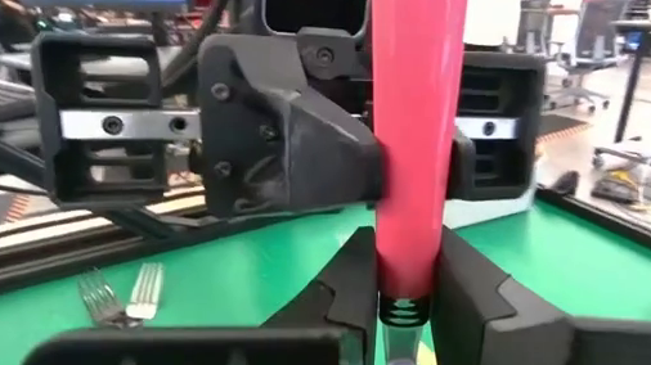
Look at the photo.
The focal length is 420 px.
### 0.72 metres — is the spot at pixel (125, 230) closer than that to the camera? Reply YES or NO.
YES.

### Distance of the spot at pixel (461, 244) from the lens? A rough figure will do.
0.09 metres.

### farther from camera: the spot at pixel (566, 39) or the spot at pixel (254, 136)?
The spot at pixel (566, 39).

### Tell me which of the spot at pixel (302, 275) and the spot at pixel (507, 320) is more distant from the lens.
The spot at pixel (302, 275).

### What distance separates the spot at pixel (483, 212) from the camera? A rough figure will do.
0.55 metres.

